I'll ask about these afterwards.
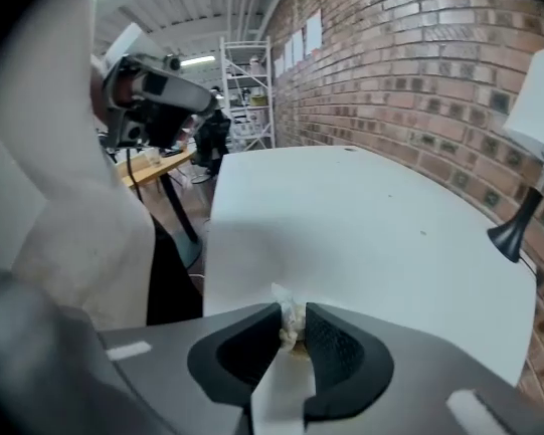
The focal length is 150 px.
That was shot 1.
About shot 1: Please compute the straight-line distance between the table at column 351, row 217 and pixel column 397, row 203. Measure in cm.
12.1 centimeters
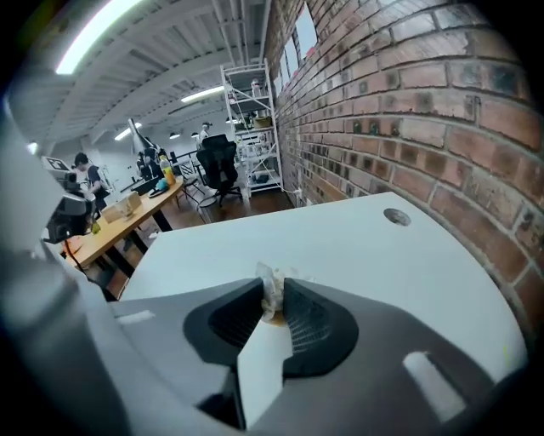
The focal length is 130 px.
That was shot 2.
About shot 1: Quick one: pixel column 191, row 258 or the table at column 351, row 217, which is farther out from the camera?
Pixel column 191, row 258
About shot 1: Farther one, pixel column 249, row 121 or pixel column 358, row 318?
Pixel column 249, row 121
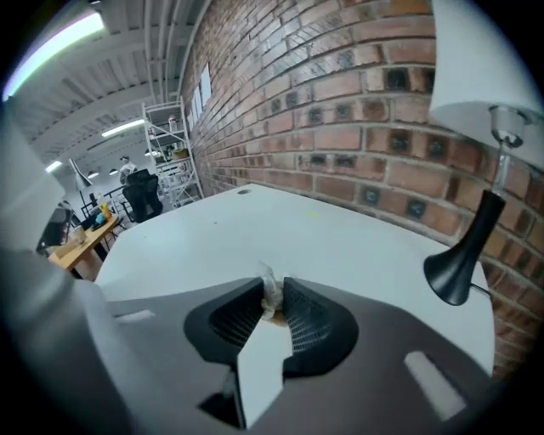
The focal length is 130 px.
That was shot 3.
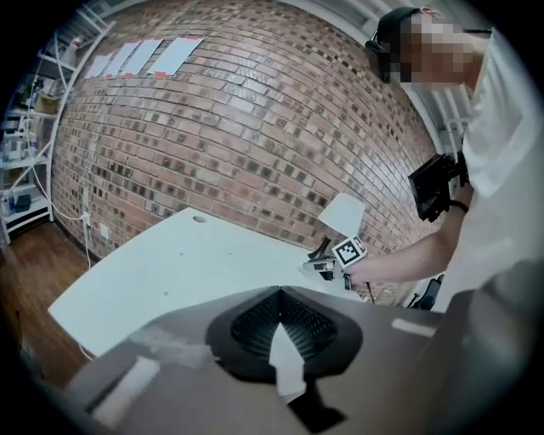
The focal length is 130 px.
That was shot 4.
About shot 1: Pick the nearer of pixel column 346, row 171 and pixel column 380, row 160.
Pixel column 346, row 171
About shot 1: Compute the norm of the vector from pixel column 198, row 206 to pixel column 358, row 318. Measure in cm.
207.9 centimeters
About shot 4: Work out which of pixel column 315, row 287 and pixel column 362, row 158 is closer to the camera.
Pixel column 315, row 287
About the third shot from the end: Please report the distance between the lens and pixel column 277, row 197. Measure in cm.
200.6 centimeters
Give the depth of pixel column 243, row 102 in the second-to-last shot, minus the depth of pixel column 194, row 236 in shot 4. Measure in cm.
6.1 centimeters
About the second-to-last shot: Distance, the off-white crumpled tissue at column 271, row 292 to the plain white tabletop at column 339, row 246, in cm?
14.5 centimeters
